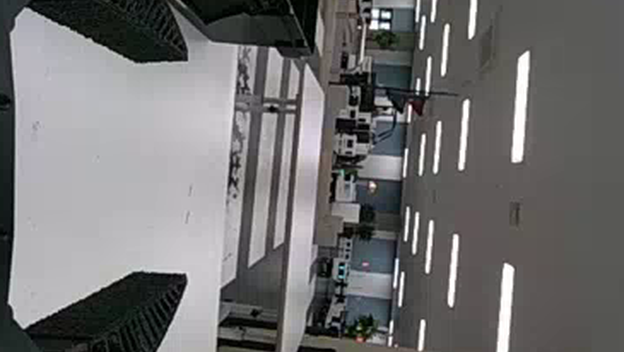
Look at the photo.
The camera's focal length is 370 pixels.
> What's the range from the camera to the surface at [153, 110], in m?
Around 0.410 meters
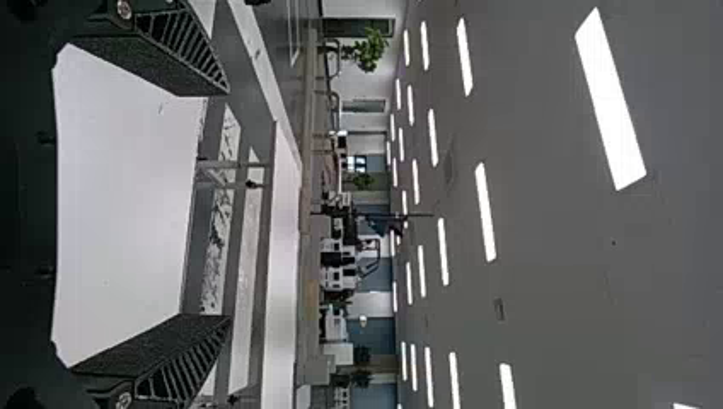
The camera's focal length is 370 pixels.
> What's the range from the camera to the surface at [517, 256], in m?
Around 3.828 meters
